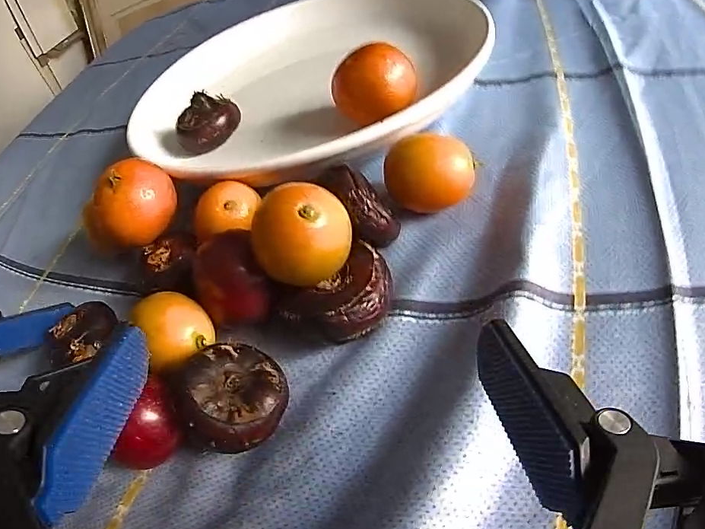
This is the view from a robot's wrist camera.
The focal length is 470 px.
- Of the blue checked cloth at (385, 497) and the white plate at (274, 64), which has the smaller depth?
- The blue checked cloth
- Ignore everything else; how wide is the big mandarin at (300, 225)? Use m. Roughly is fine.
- ~0.04 metres
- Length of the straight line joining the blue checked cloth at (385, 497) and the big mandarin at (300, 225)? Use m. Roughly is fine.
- ~0.09 metres
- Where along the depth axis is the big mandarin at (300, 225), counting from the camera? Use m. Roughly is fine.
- ~0.16 metres
